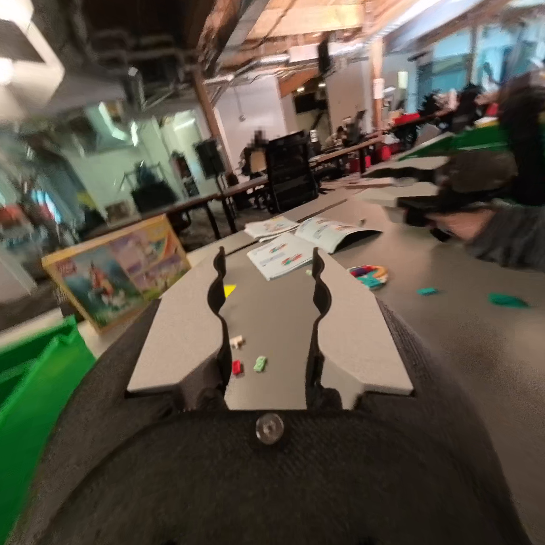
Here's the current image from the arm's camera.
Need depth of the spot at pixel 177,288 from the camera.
0.098 m
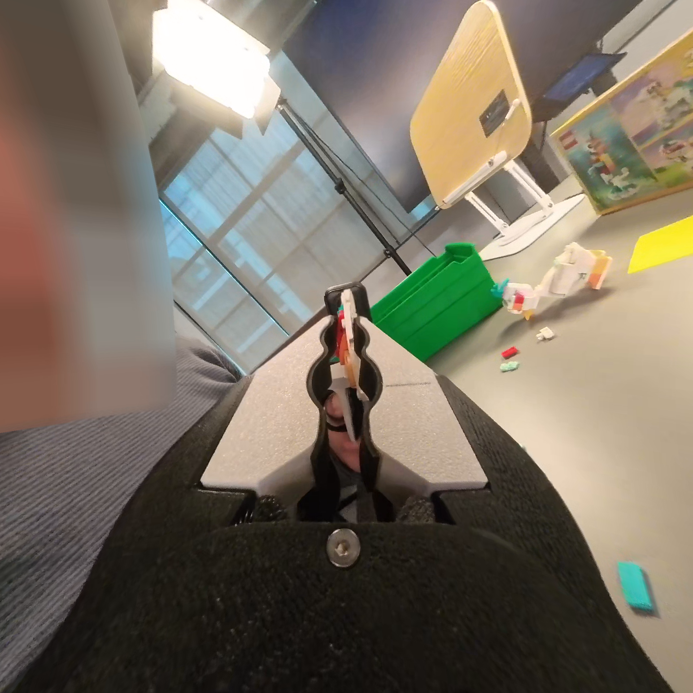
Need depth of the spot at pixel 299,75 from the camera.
2.631 m
